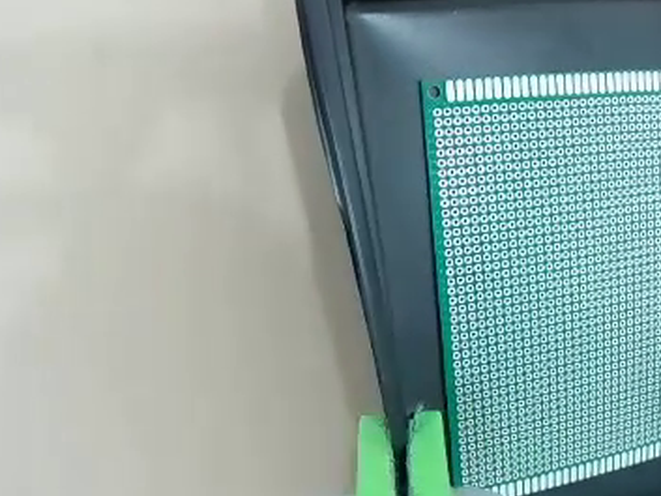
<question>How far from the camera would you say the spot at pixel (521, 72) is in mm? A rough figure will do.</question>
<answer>155 millimetres.</answer>
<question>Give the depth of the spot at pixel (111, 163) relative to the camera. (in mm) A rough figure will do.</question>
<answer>155 millimetres.</answer>
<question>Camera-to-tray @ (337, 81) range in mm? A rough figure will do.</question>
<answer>126 millimetres.</answer>
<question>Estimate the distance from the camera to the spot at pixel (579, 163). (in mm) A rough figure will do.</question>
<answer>161 millimetres.</answer>
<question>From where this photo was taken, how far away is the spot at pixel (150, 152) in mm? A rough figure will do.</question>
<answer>156 millimetres.</answer>
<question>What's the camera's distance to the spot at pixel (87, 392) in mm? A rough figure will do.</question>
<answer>163 millimetres.</answer>
